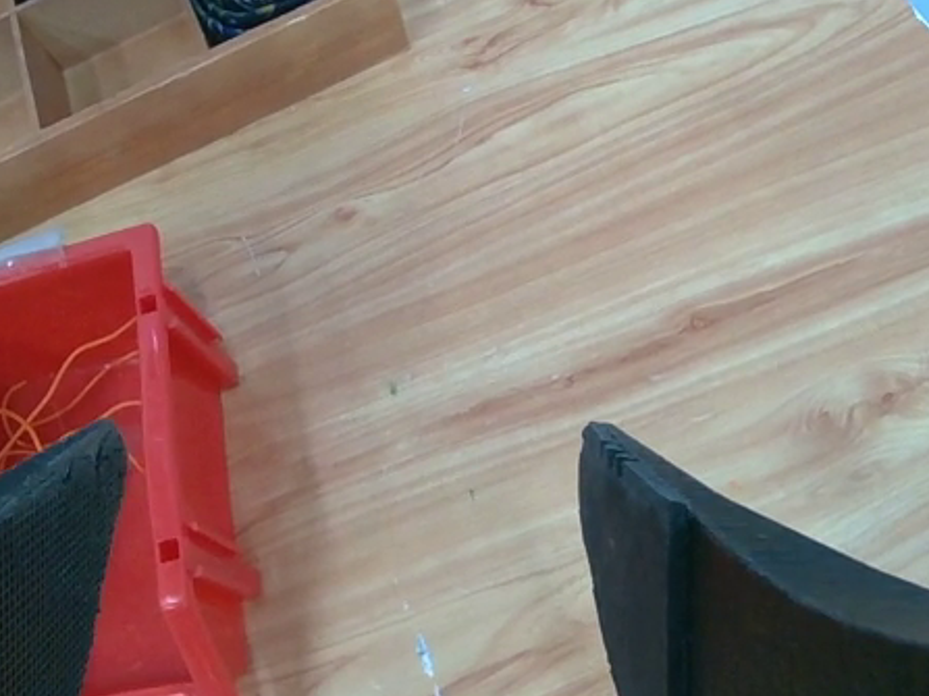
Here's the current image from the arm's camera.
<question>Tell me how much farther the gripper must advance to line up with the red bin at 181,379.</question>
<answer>approximately 11.7 centimetres</answer>
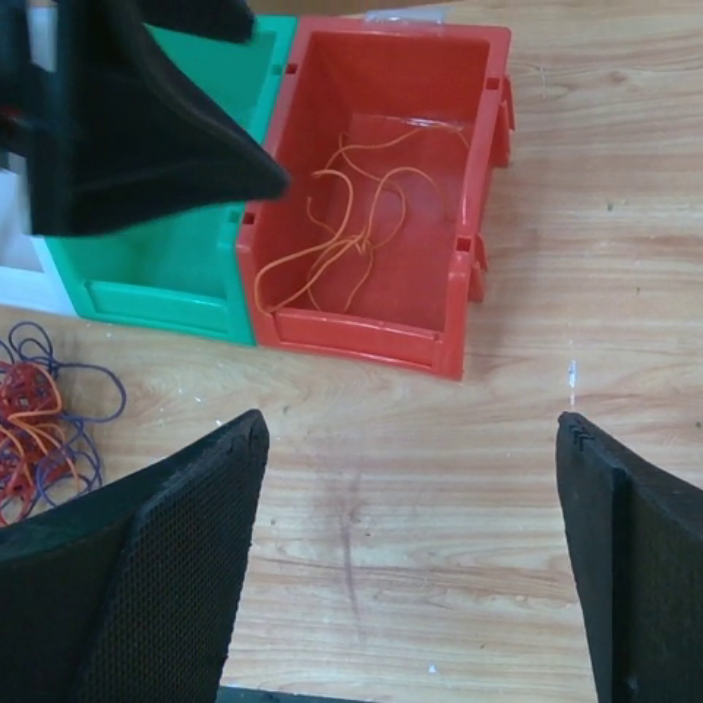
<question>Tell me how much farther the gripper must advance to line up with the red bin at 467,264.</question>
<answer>approximately 14.2 centimetres</answer>
